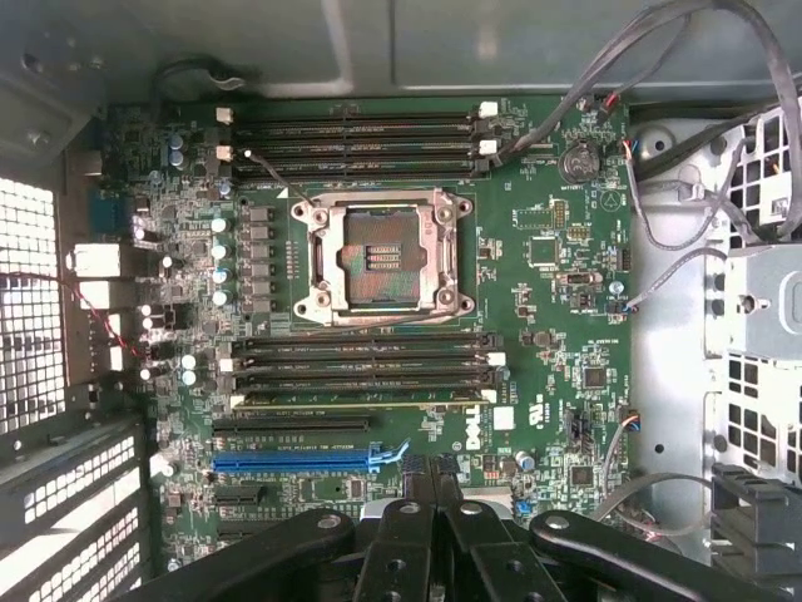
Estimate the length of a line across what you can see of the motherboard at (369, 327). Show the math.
Real size ~ 28.9 cm
Endpoints: (130, 338), (626, 317)
Apparent size = sqrt((626 - 130)**2 + (338 - 317)**2) = 496 px
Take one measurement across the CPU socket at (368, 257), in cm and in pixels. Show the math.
Real size ~ 8.3 cm
Endpoints: (310, 259), (456, 255)
Apparent size = sqrt((456 - 310)**2 + (259 - 255)**2) = 146 px
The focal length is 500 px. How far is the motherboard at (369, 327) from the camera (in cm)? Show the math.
Distance from the camera = focal length * real size / apparent size = 500 * 28.9 / 496 = 29.1 cm
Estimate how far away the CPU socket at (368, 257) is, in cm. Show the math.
Distance from the camera = focal length * real size / apparent size = 500 * 8.3 / 146 = 28.4 cm
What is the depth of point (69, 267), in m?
0.255
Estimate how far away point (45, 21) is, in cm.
19.5
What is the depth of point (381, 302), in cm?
28.3
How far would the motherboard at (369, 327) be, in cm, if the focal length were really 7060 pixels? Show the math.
Distance from the camera = focal length * real size / apparent size = 7060 * 28.9 / 496 = 411.4 cm
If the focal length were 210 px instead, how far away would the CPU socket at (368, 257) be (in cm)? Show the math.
Distance from the camera = focal length * real size / apparent size = 210 * 8.3 / 146 = 11.9 cm
